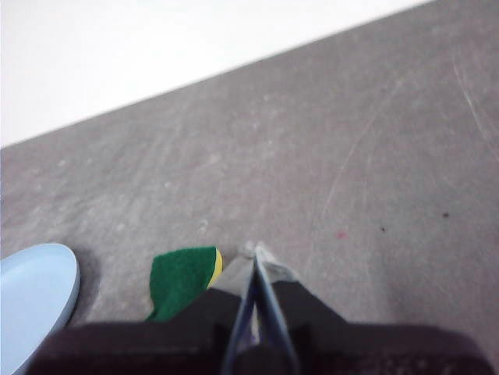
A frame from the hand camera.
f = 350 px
Input: Report the horizontal and vertical correction that brings the gripper in line with the cloth located at 181,278. Report lengths in inches. A rough figure will do.
Output: 3 left, 5 down
Input: How far in front of the end effector tip, along its axis, is the cloth located at 181,278 in inches? A rough figure will do.
Output: 6
Input: Give me the range from the camera to the plate located at 35,293. Report lengths in inches. A rough figure will do.
Output: 16
Input: Could you tell me the side and height adjustment to line the gripper up with the plate located at 35,293 in inches? A rough figure will do.
Output: 10 left, 8 down
